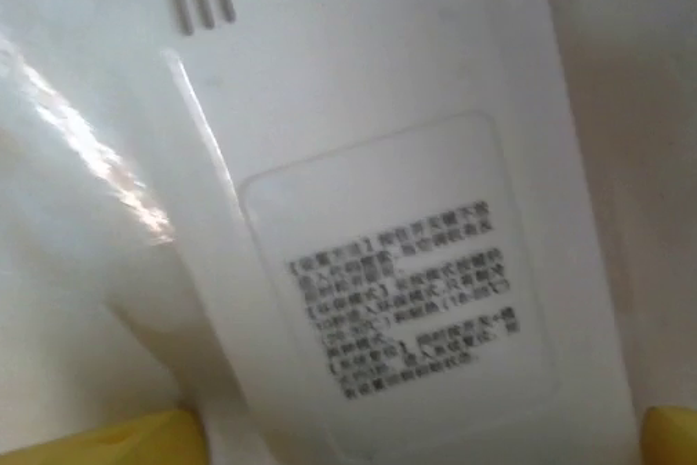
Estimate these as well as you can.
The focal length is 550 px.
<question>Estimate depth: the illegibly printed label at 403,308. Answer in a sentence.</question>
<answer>Its depth is about 0.070 meters.</answer>
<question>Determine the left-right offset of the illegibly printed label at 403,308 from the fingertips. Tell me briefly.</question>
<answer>0.002 meters to the left, more or less.</answer>
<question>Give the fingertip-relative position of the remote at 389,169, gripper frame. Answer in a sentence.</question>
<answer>The remote at 389,169 is 0.004 meters to the left, 0.050 meters up and 0.006 meters back.</answer>
